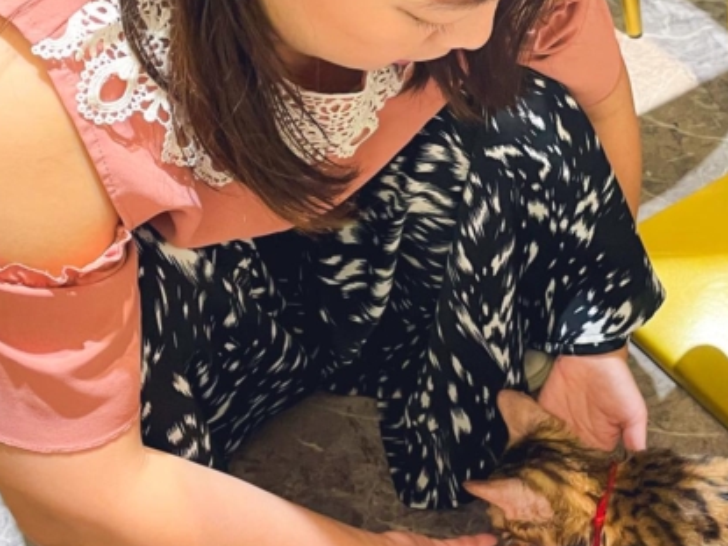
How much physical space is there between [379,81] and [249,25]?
139 millimetres

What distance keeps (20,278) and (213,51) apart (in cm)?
17

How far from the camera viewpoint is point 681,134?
1486 millimetres

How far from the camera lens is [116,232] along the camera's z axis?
78 cm

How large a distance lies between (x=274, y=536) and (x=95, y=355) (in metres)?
0.20

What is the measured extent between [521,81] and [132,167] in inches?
13.0

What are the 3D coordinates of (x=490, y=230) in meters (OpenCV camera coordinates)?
(0.10, -0.03, 0.95)

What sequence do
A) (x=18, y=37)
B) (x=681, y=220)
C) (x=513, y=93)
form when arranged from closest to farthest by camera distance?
1. (x=18, y=37)
2. (x=513, y=93)
3. (x=681, y=220)

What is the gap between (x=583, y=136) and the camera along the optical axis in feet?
3.26

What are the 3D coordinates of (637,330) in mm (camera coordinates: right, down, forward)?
(284, 61, 1263)

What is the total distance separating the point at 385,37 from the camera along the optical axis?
0.70m

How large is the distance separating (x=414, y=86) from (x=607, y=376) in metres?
0.35

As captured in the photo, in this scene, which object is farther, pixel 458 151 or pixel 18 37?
pixel 458 151

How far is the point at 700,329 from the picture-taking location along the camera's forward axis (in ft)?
4.07

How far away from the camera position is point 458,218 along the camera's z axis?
37.9 inches

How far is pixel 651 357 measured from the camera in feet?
4.11

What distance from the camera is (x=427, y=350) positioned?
3.43ft

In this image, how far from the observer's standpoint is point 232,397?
109 cm

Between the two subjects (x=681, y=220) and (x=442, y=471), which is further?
(x=681, y=220)

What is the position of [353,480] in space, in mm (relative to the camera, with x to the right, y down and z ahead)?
(-7, 196, 1213)

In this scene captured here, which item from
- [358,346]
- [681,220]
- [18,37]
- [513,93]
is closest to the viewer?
[18,37]

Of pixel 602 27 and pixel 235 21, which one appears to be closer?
pixel 235 21

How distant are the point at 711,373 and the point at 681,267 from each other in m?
0.14
